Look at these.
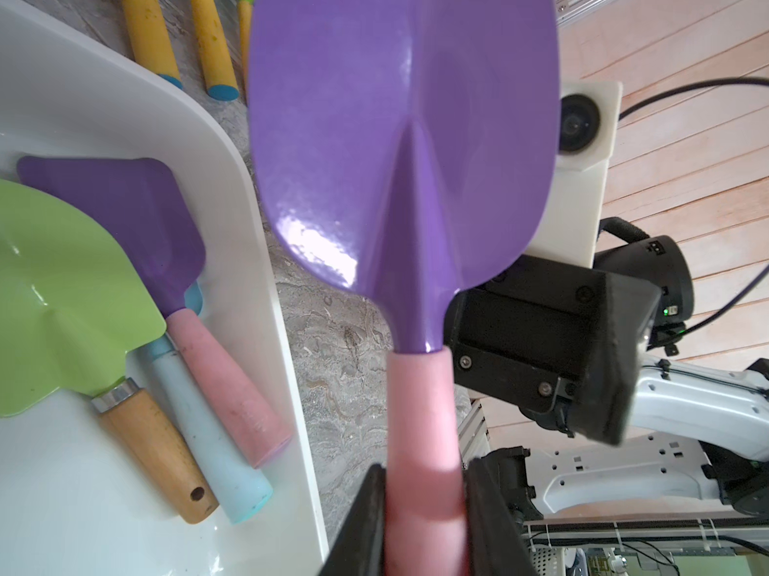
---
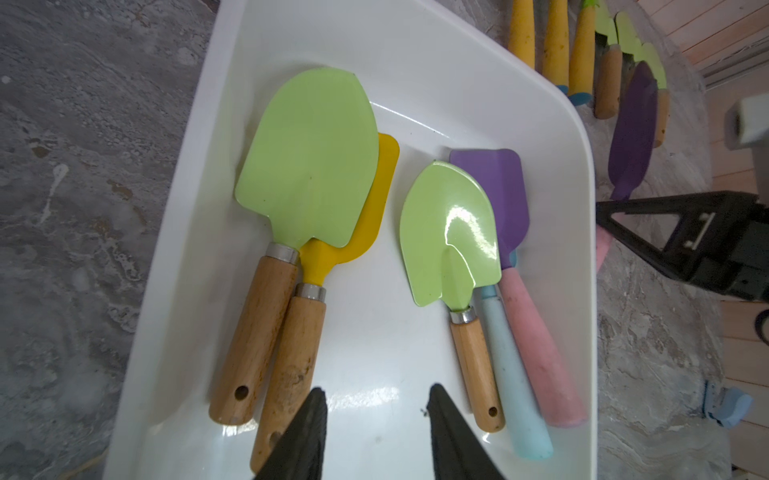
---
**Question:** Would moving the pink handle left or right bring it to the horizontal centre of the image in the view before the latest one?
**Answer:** right

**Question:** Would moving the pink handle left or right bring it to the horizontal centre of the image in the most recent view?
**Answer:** left

